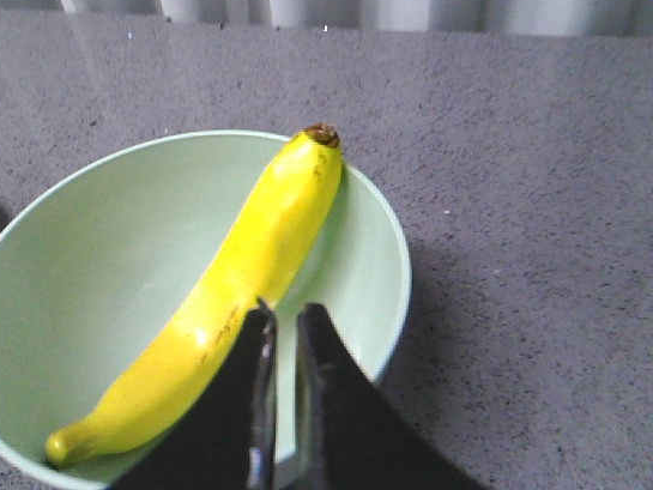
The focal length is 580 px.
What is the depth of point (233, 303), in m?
0.285
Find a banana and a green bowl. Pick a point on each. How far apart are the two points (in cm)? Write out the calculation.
Banana: at (265, 247), depth ≈ 28.4 cm
Green bowl: at (90, 271), depth ≈ 32.5 cm
Difference across the image ≈ 9.9 cm
Depth difference = 32.5 − 28.4 = 4.1 cm
Total distance = √(difference across the image² + depth difference²) = √(9.9² + 4.1²) = 10.7 cm
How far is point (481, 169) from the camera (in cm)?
42.6
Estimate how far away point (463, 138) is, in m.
0.454
